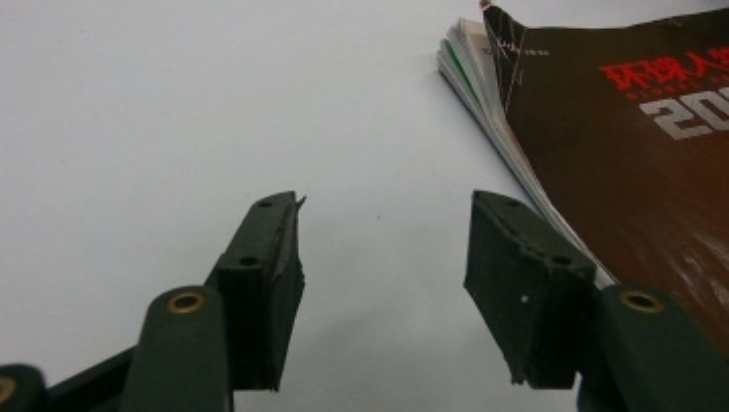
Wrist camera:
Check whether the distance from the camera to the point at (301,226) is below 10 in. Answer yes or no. yes
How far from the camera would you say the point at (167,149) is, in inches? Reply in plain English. The camera is separated from the point at (167,149) by 6.9 in.
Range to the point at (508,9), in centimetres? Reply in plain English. The range from the camera to the point at (508,9) is 26.1 cm.
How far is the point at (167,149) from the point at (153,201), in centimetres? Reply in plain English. The estimated distance from the point at (153,201) to the point at (167,149) is 2.9 cm.
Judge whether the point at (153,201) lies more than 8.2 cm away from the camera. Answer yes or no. yes
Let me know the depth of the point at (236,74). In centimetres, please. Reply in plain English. Looking through the camera, the point at (236,74) is about 21.2 cm away.
